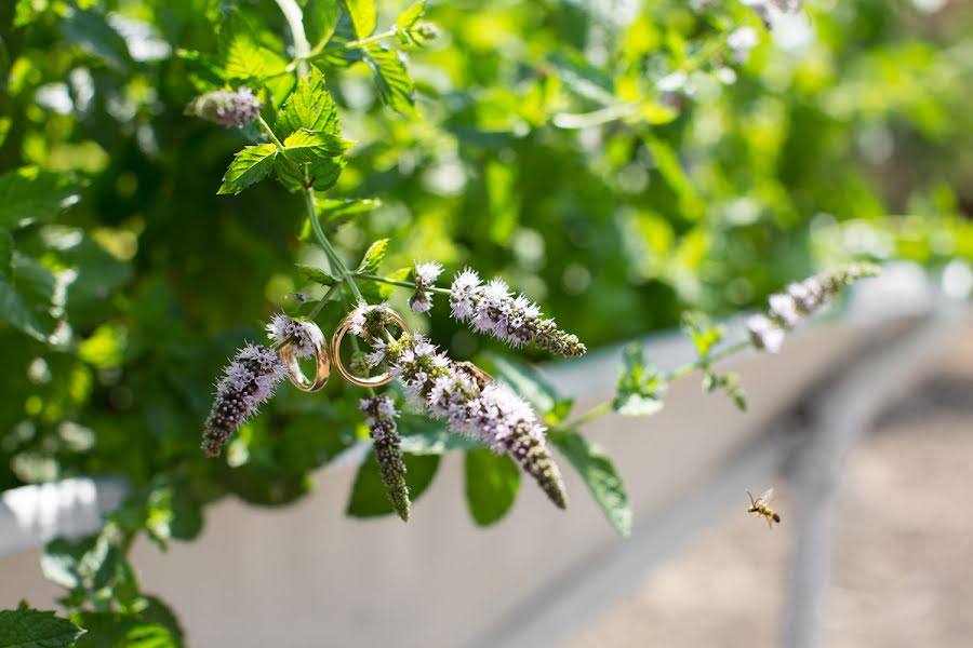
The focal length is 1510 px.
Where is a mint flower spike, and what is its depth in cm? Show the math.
Pixel: (475, 408)
Opposite edges: (373, 343), (565, 495)
Size in pixels = sqrt((565 - 373)**2 + (495 - 343)**2) = 245 px
Actual size ~ 5.7 cm
Distance from the camera = focal length * actual size / size in pixels = 1510 * 5.7 / 245 = 35.1 cm
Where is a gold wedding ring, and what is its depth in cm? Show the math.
Pixel: (338, 352)
Opposite edges: (347, 380), (387, 308)
Size in pixels = sqrt((387 - 347)**2 + (380 - 308)**2) = 82 px
Actual size ~ 2.0 cm
Distance from the camera = focal length * actual size / size in pixels = 1510 * 2.0 / 82 = 36.8 cm
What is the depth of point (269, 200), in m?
0.56
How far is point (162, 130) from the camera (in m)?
0.55
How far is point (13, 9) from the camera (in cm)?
44.8
